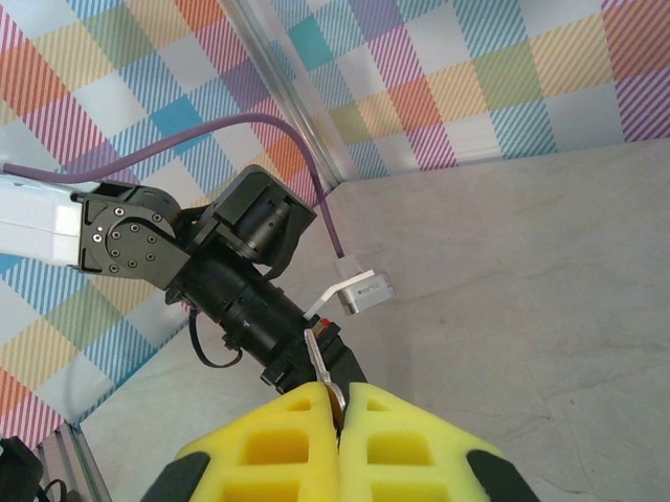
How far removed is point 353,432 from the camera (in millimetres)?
69

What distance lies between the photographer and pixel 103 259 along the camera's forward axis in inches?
11.34

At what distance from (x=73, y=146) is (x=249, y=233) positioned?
0.539 m

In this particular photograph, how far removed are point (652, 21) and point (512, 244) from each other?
0.297 meters

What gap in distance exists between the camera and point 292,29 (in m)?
0.819

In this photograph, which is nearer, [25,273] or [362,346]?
[362,346]

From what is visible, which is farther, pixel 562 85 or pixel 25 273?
pixel 25 273

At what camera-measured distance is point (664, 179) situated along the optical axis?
0.449 metres

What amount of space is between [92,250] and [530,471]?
340 millimetres

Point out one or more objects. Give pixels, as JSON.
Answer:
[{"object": "purple cable", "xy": [258, 118]}]

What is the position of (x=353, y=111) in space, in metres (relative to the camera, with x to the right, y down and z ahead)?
(0.048, -0.292, 0.849)

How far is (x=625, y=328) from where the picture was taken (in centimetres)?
33.1

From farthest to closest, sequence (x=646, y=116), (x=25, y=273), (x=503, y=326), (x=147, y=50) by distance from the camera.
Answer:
(x=147, y=50) → (x=25, y=273) → (x=646, y=116) → (x=503, y=326)

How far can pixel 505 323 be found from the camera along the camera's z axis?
0.397 meters

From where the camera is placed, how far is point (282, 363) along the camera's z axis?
299 mm

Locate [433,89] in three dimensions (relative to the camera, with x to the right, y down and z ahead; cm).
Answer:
(17.7, -27.9, 69.9)

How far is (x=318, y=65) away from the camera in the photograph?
0.834m

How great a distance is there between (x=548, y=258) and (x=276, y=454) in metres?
0.440
